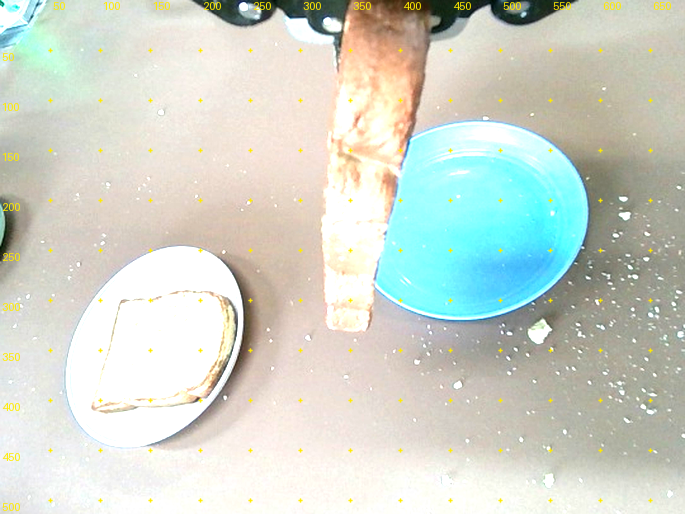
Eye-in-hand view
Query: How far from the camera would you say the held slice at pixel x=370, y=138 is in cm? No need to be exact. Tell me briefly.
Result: Estimated at 10 centimetres.
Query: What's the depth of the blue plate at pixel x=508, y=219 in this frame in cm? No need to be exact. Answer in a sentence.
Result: It's about 43 centimetres away.
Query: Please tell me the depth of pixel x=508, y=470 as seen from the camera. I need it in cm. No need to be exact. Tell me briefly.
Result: Roughly 34 centimetres from the viewpoint.
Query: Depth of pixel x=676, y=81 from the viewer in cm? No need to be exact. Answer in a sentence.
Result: I'd estimate 44 centimetres.
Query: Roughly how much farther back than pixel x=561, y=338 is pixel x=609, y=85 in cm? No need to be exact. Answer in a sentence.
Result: It's 9 centimetres farther away.
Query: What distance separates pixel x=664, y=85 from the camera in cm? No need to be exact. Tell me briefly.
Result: About 44 centimetres from the camera.
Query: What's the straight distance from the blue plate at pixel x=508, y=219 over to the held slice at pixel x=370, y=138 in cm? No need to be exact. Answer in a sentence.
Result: I get 36 centimetres.
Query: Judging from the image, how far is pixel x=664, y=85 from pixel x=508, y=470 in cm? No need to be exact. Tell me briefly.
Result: Straight line: 36 centimetres.
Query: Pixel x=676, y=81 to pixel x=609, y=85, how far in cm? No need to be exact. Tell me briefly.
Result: Looks like 5 centimetres.
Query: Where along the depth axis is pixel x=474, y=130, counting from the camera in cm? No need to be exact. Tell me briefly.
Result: About 46 centimetres from the camera.
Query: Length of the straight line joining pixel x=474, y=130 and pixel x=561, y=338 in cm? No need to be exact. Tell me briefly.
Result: Somewhere around 21 centimetres.
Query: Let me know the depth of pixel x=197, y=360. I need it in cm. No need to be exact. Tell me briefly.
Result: Depth: 44 centimetres.
